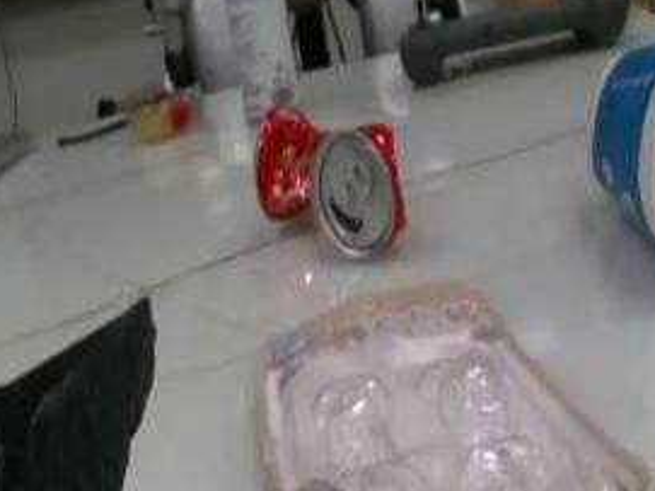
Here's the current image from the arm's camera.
Say which is more distant from the camera: point (x=489, y=487) or point (x=95, y=95).
point (x=95, y=95)
Check the photo: how much farther is point (x=576, y=42) than point (x=436, y=405)?
about 42.8 cm
How far does point (x=646, y=402) lie from the point of view of this shot?
about 26.6 cm
Tell me how far into the scene point (x=10, y=189) sits, measured from the camera.
about 75.2 cm
What's the camera depth reading for point (x=639, y=303)?
about 32.2 cm
